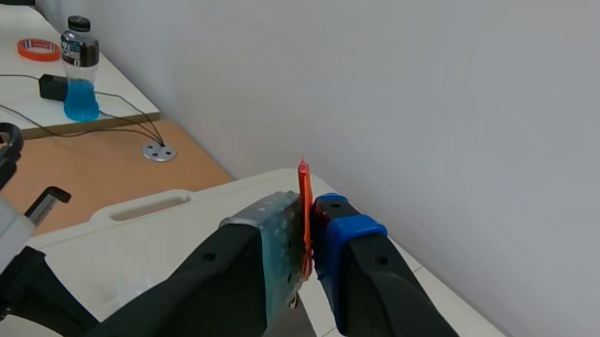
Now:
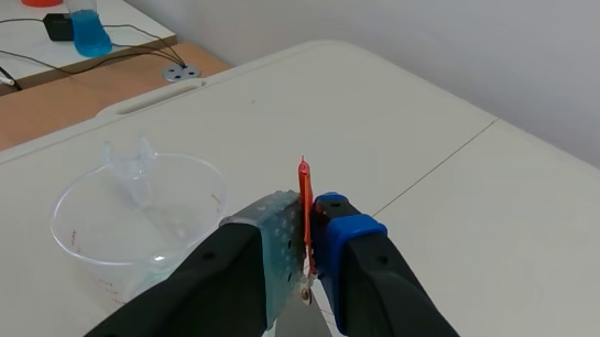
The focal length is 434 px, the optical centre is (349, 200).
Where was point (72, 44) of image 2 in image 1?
[61, 105]
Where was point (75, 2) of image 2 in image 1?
[76, 74]
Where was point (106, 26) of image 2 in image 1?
[96, 93]
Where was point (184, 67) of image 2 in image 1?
[162, 146]
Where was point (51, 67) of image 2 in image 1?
[36, 125]
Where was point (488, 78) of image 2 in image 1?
[421, 224]
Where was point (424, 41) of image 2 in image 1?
[376, 182]
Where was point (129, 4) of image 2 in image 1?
[120, 72]
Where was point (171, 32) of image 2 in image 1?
[155, 108]
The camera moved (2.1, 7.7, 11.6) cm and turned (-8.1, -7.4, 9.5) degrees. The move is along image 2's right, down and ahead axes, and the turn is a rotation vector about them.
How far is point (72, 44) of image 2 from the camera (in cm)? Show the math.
Match in image 1: (61, 105)
Lens distortion: too large to triangulate
Depth by eye ~ 91.8 cm
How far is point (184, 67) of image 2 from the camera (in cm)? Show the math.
Match in image 1: (162, 146)
Lens distortion: small
Without the rotation = (162, 146) rotated by (8.1, 7.4, -9.5) degrees = (211, 113)
Parallax in y = 113 - 67 = 46 px
Pixels from centre = 113 - 200 = -87 px
Depth = (focal length * move down - pixels from centre * move ahead) / parallax = (434 * 7.7 - (-87) * 11.6) / 46 = (3341.8 - (-1009.2)) / 46 = 4351 / 46 = 94.6 cm
